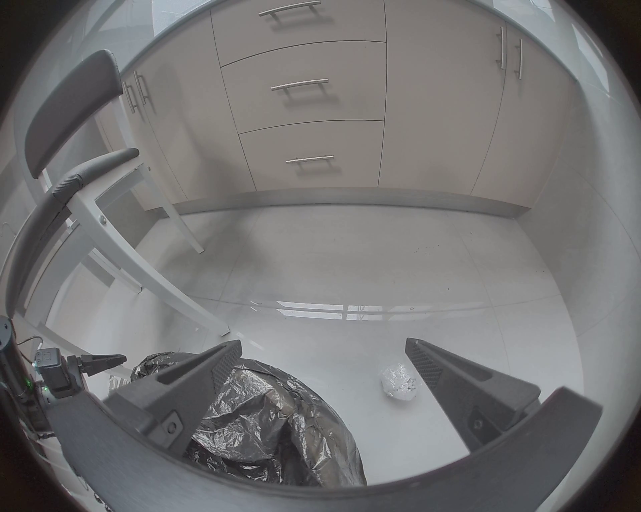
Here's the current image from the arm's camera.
### Let me know whether the spot at pixel (313, 333) is farther from the camera than 20 centimeters.
A. No B. Yes
B.

### What's the distance to the spot at pixel (170, 226) from the camera position?
A. 76.4 centimeters B. 167.8 centimeters C. 368.4 centimeters
A.

### what is distance of the spot at pixel (388, 196) to the camera
A. 12.0 centimeters B. 21.0 centimeters C. 36.8 centimeters D. 64.6 centimeters
D.

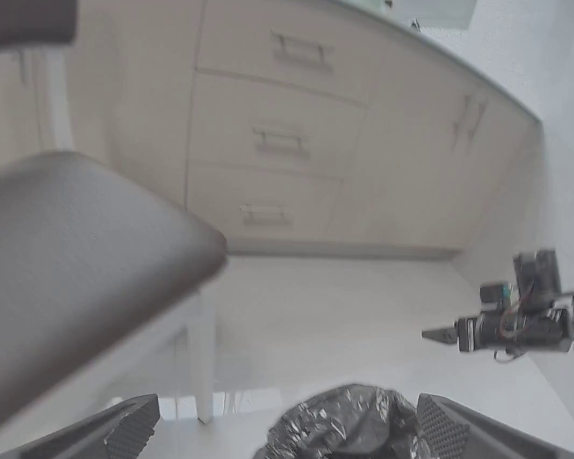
### Let me know whether the spot at pixel (202, 374) is farther from the camera than 20 centimeters.
A. Yes B. No
A.

### What's the distance to the spot at pixel (280, 108) from the camera position?
A. 140.4 centimeters B. 66.8 centimeters
B.

### what is distance of the spot at pixel (495, 275) to the camera
A. 200.1 centimeters B. 106.2 centimeters C. 377.0 centimeters D. 56.3 centimeters
B.

